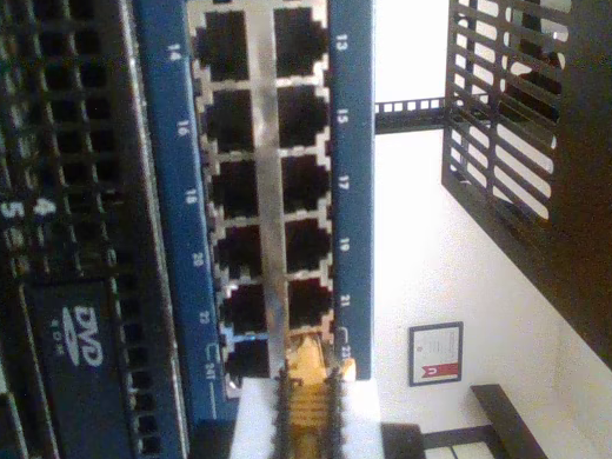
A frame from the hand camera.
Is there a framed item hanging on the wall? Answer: Yes, a framed item is hanging on the white wall.
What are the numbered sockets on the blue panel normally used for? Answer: Plugging in network cables
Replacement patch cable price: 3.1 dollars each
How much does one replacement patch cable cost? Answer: One replacement patch cable costs 3.1 dollars.
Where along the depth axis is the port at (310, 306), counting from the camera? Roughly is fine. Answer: 16 centimeters
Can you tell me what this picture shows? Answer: A gripper holds a yellowish-orange connector at a blue panel of numbered network ports, with dark rack equipment beside it and a framed item on a white wall behind.
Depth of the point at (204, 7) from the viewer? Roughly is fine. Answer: 13 centimeters
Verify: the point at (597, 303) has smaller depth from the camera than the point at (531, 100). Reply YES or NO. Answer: YES
